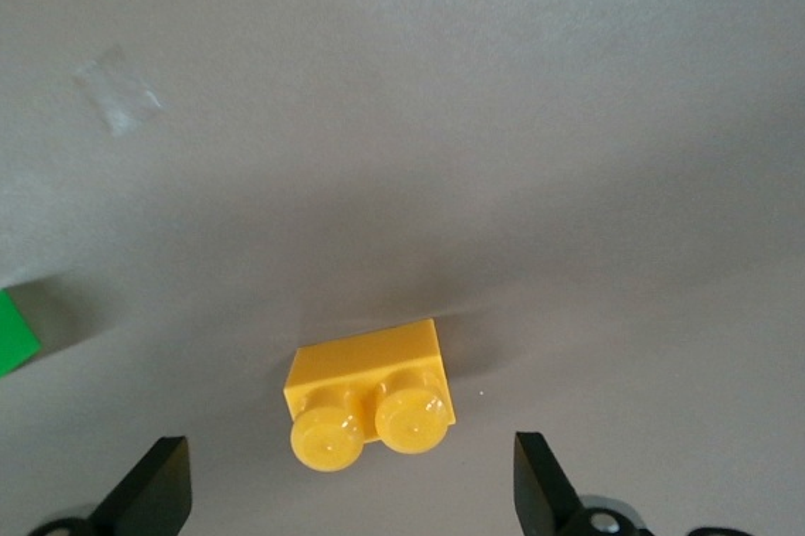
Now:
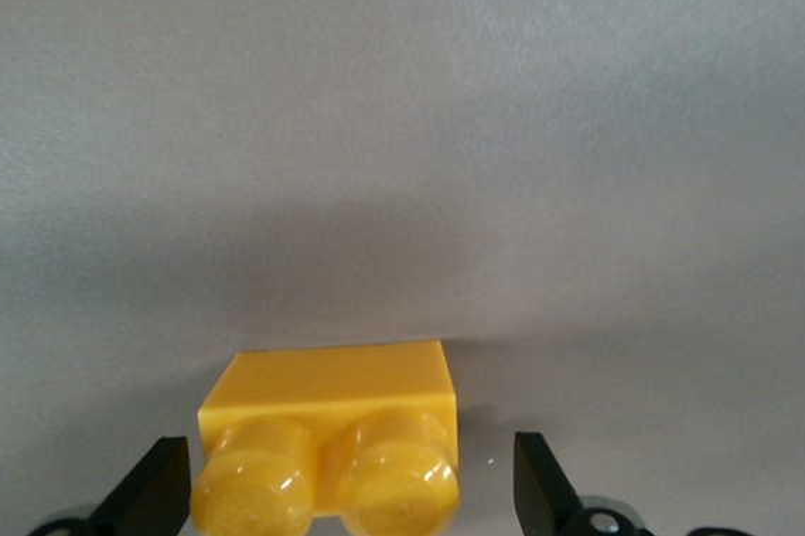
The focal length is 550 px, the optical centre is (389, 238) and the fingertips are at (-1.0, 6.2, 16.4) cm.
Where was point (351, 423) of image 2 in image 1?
[378, 382]
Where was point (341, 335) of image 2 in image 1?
[365, 325]
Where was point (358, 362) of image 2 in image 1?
[379, 342]
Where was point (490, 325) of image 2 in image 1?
[469, 299]
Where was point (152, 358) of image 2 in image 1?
[243, 360]
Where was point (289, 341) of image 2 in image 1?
[331, 335]
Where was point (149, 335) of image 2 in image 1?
[238, 346]
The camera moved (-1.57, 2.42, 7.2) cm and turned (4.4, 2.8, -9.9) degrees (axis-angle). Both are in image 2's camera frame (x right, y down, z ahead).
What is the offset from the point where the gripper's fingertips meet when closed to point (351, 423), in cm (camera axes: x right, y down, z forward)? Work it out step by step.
In image 1: (378, 382)
Lens distortion: small
Corrected for the turn = (378, 382) rotated by (-4.4, -2.8, 9.9) degrees = (322, 422)
Shift in x = 322 − 351 = -29 px
Pixels from centre = 322 − 389 = -67 px
Depth = (focal length × move right − pixels from centre × move ahead) ÷ shift = (550 × (-1.57) − (-67) × 7.2) ÷ (-29) = (-863.5 − (-482.4)) ÷ (-29) = -381.1 ÷ (-29) = 13.1 cm
Right of the camera = (x − centre x) × depth ÷ focal length = (351 − 389) × 13.1 ÷ 550 = -0.9 cm
Down from the camera = (y − centre y) × depth ÷ focal length = (423 − 238) × 13.1 ÷ 550 = 4.4 cm
From the fingertips = (right, down, depth) − fingertips = (-0.9, 4.4, 13.1) − (-1.0, 6.2, 16.4) = (0.1, -1.8, -3.3) cm
Would the fingertips close on that exact spot? no
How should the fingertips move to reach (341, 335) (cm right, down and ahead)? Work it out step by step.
In image 1: (365, 325)
Lens distortion: small
Corrected for the turn = (365, 325) rotated by (-4.4, -2.8, 9.9) degrees = (319, 361)
Shift in y = 361 − 335 = 26 px
Pixels from centre = 361 − 238 = 123 px
Depth = (focal length × move down − pixels from centre × move ahead) ÷ shift = (550 × 2.42 − 123 × 7.2) ÷ 26 = (1331 − 885.6) ÷ 26 = 445.4 ÷ 26 = 17.1 cm
Right of the camera = (x − centre x) × depth ÷ focal length = (341 − 389) × 17.1 ÷ 550 = -1.5 cm
Down from the camera = (y − centre y) × depth ÷ focal length = (335 − 238) × 17.1 ÷ 550 = 3.0 cm
From the fingertips = (right, down, depth) − fingertips = (-1.5, 3.0, 17.1) − (-1.0, 6.2, 16.4) = (-0.5, -3.2, 0.7) cm
Would the fingertips close on that exact spot? no
